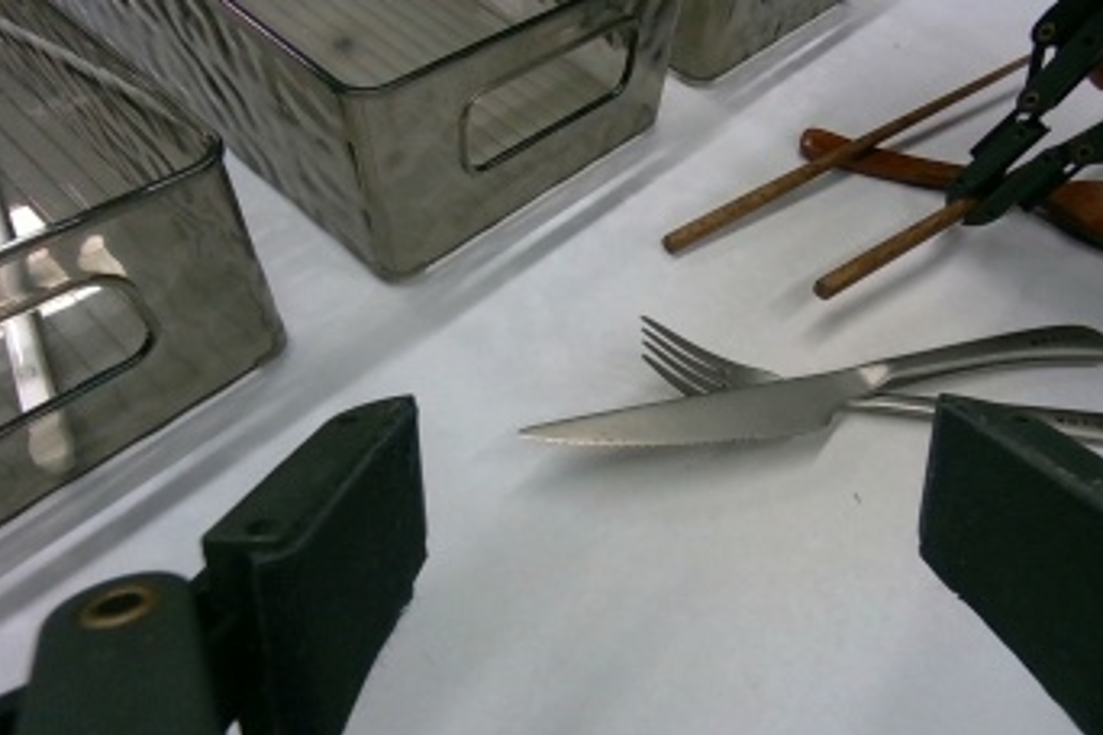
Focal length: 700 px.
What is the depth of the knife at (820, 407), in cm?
24.2
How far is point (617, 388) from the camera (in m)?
0.234
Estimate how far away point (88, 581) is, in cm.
17.9
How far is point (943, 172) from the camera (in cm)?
31.1
